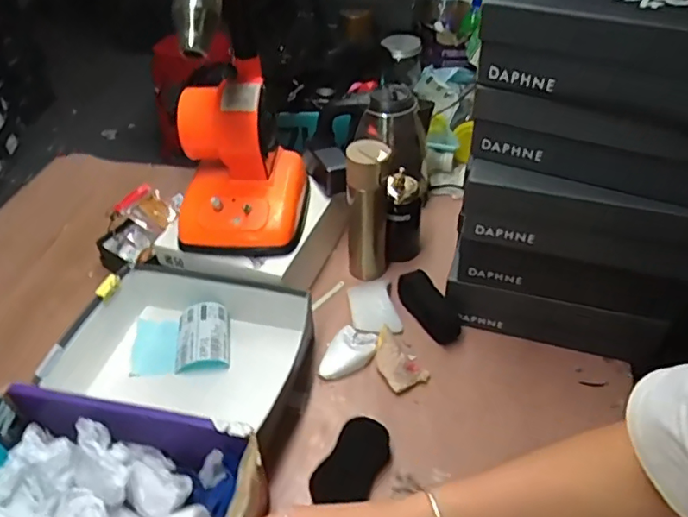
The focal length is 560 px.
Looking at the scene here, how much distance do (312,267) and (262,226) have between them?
191 mm

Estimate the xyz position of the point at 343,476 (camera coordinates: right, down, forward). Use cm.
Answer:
(-0.1, 27.0, 68.5)

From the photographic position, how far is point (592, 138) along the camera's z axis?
630 millimetres

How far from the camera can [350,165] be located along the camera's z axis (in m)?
0.821

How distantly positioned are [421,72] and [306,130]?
0.373m

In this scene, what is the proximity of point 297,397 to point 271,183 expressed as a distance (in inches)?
12.68

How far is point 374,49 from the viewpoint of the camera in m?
1.220

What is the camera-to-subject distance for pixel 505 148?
69.0 centimetres

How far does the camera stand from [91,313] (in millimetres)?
813

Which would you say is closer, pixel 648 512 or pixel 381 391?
pixel 648 512

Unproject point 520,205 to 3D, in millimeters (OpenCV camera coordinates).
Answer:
(213, -63, 681)

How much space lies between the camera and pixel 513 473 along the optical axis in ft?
1.310

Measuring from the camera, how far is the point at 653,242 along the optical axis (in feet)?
2.163

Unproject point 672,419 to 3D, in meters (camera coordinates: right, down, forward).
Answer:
(0.195, 0.095, 0.333)

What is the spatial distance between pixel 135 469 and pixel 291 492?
0.605ft

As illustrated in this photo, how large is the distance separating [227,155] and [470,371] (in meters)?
0.468

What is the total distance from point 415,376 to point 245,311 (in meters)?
0.281

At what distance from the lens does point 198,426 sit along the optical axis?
0.588 m

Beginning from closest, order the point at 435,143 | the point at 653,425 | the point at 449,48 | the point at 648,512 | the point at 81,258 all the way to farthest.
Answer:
the point at 653,425 < the point at 648,512 < the point at 81,258 < the point at 435,143 < the point at 449,48

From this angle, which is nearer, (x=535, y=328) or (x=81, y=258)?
(x=535, y=328)

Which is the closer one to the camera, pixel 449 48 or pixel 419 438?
pixel 419 438

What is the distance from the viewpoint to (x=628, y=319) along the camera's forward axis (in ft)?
2.530

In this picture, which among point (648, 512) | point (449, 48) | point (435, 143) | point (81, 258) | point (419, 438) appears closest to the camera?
point (648, 512)
